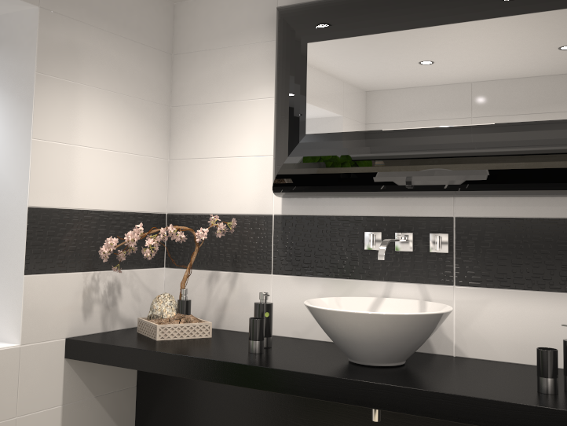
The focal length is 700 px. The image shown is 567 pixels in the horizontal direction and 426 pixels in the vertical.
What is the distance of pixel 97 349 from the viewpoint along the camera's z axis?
9.61 ft

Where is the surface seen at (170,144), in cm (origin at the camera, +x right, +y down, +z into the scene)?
(-59, -36, 362)

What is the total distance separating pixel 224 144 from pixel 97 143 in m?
0.63

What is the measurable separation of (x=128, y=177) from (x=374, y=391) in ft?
5.41

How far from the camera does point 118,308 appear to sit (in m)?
3.31

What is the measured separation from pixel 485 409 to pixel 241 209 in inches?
62.8

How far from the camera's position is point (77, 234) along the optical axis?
307 centimetres

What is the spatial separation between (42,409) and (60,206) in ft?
2.77

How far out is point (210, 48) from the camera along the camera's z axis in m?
3.51

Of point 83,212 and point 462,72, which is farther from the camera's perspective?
point 83,212

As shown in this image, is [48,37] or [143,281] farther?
[143,281]

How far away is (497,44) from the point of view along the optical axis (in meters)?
2.54

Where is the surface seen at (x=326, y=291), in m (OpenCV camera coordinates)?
(0.19, 0.35, 3.15)

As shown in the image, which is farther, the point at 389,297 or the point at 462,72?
the point at 389,297

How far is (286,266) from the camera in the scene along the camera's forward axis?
325 centimetres

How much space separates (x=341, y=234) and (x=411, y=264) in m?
0.35

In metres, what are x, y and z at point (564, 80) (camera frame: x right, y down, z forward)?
(0.98, -0.46, 2.43)

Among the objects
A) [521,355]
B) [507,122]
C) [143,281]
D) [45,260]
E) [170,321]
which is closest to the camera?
[507,122]

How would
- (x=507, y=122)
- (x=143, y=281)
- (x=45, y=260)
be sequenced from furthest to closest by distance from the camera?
(x=143, y=281) → (x=45, y=260) → (x=507, y=122)

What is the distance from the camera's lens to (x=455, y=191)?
2.76m

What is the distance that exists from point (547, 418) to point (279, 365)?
3.01ft

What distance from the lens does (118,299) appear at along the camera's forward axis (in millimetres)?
3307

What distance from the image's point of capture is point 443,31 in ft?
8.68
